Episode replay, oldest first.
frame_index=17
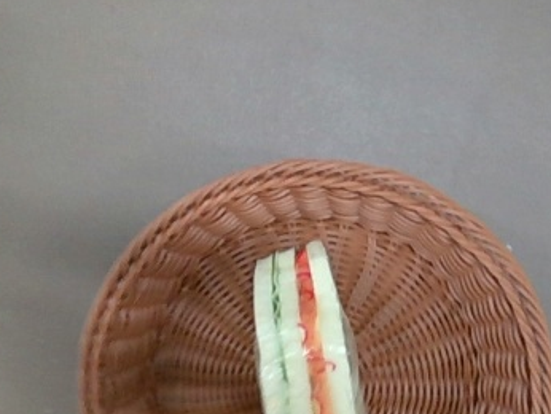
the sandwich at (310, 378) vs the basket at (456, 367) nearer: sandwich
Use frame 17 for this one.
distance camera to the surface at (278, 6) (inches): 16.2
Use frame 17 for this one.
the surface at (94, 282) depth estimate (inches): 16.8
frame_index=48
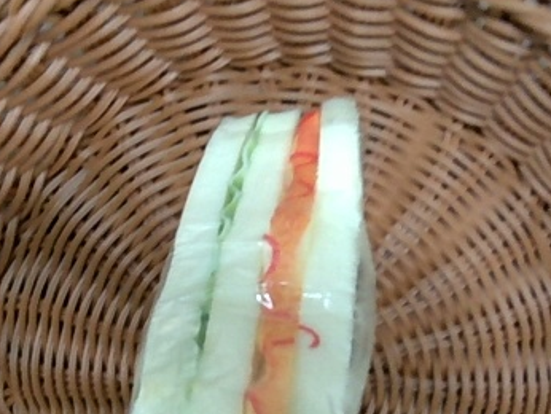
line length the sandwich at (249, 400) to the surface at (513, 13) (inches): 4.9
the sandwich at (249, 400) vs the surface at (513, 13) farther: surface at (513, 13)
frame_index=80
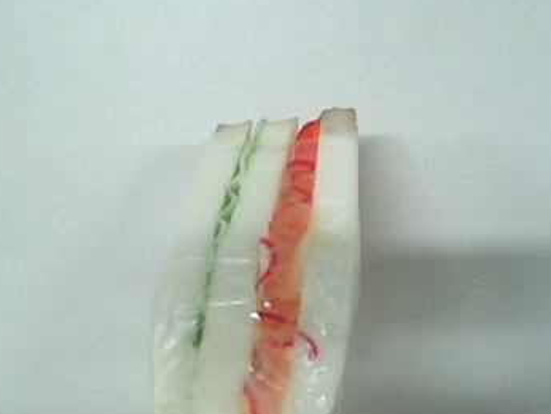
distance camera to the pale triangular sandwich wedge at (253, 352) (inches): 5.3
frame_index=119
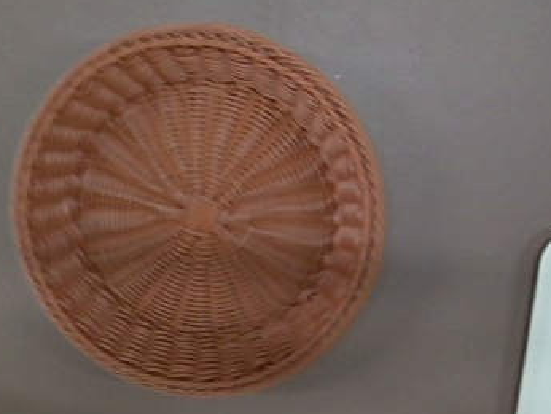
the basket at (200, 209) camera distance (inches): 20.6
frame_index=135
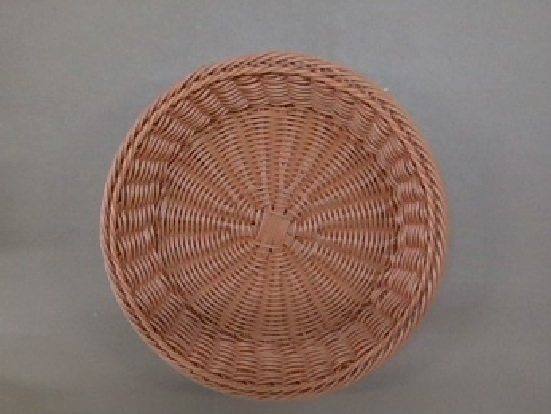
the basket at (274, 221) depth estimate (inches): 22.1
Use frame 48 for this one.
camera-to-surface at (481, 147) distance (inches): 8.4
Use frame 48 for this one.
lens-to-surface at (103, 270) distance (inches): 8.9
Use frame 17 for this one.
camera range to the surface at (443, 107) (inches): 16.1
